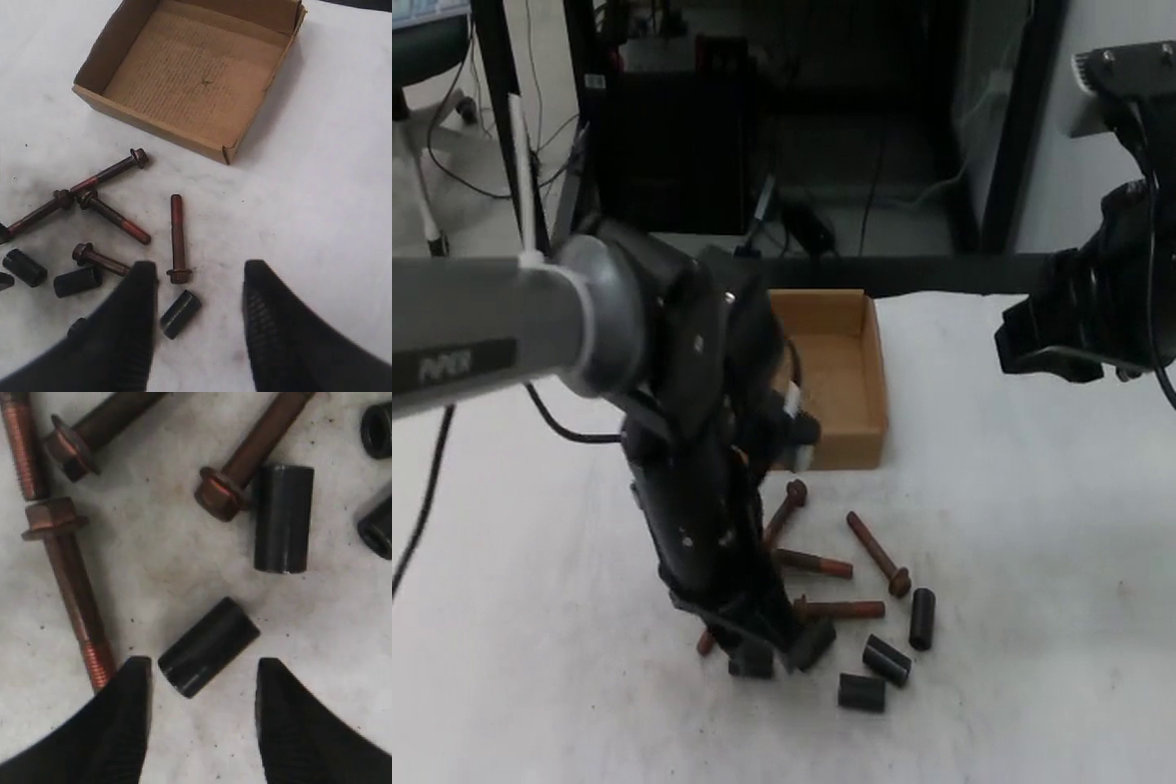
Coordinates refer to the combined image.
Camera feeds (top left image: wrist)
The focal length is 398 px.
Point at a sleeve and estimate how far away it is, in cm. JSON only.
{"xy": [180, 315], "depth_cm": 30.5}
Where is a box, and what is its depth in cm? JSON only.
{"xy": [152, 122], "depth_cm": 33.3}
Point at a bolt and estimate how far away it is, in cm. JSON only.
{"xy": [176, 238], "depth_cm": 32.8}
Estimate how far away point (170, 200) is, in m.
0.348
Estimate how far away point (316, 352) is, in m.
0.071
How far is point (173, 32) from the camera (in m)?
0.401
